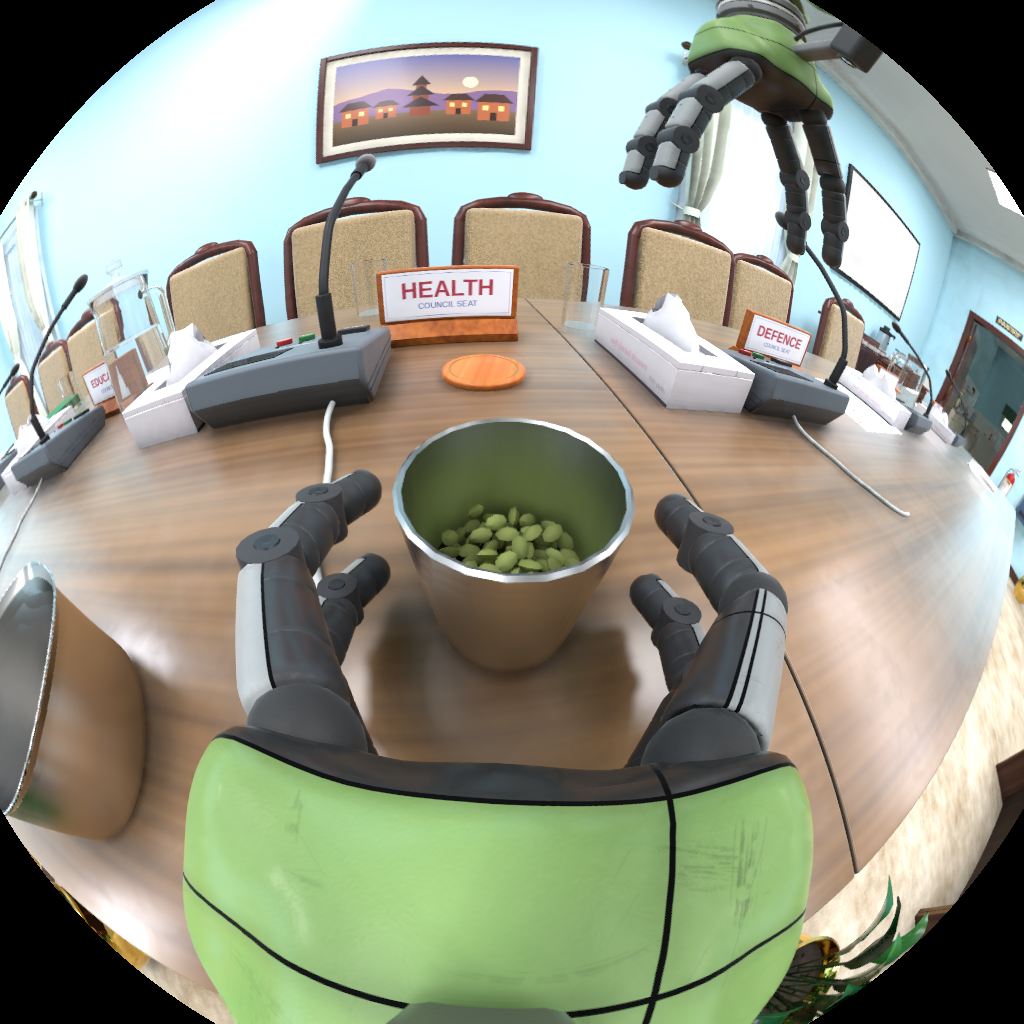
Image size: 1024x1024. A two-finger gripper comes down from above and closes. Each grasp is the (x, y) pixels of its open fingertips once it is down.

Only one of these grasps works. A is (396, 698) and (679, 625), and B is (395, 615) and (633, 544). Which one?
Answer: B

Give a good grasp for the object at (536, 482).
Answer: [[404, 587], [608, 603]]

